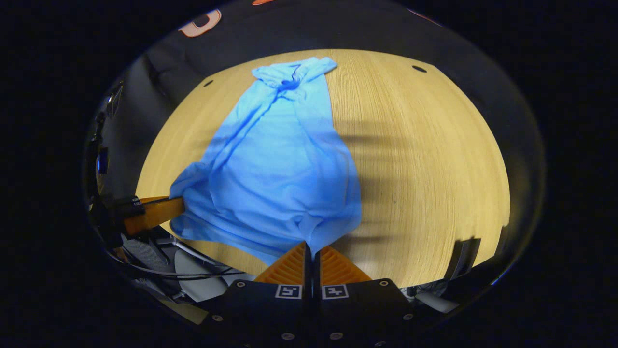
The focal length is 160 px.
The distance from the camera to the point at 232,220 is 17.1 centimetres.
The camera's distance to the point at 239,169 is greater than its distance to the point at 317,199 by 3.5 centimetres.
The point at 259,89 sits 28.2 centimetres from the camera.
Measured in 3D, the distance from the point at 317,199 to the point at 259,89 is 30.3 centimetres.
Seen from the camera, the point at 420,181 lies at a depth of 16.1 centimetres.
